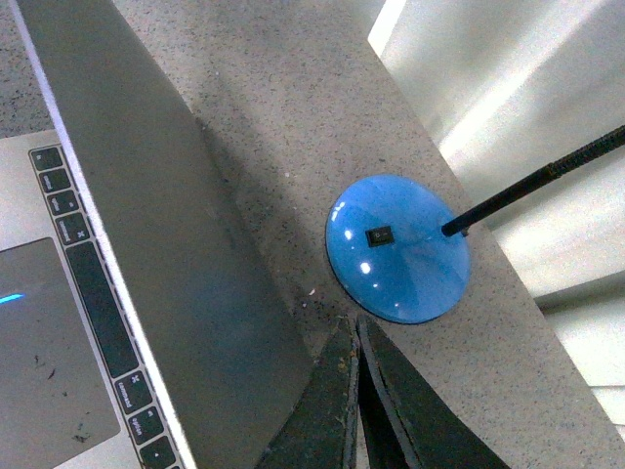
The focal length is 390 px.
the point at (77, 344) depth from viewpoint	0.239 m
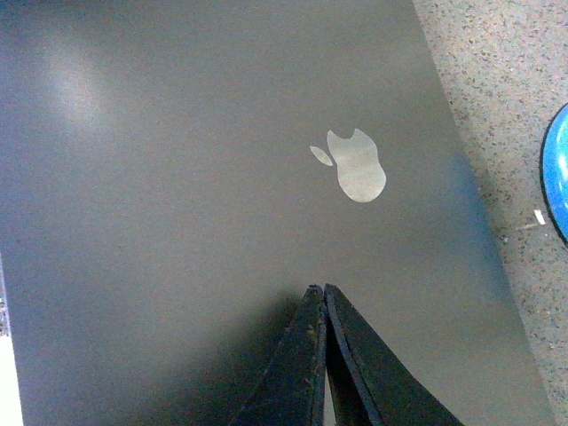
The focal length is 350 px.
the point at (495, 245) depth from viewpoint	0.201 m
